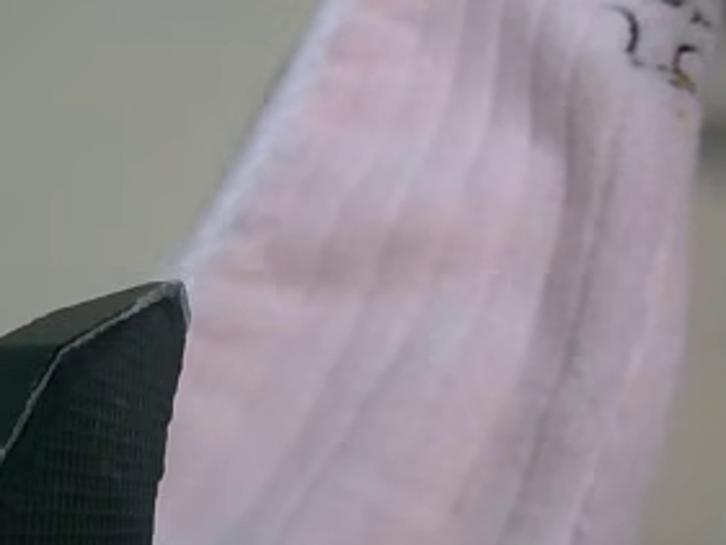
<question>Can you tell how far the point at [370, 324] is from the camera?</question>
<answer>Somewhere near 19.7 cm.</answer>
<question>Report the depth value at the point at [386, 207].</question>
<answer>The point at [386, 207] sits about 21.7 cm away.</answer>
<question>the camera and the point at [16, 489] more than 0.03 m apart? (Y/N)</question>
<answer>Y.</answer>
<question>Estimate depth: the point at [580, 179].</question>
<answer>The camera is 21.2 cm from the point at [580, 179].</answer>
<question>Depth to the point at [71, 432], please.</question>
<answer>7.7 cm or so.</answer>
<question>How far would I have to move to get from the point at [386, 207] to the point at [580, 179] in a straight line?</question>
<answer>4.1 cm</answer>
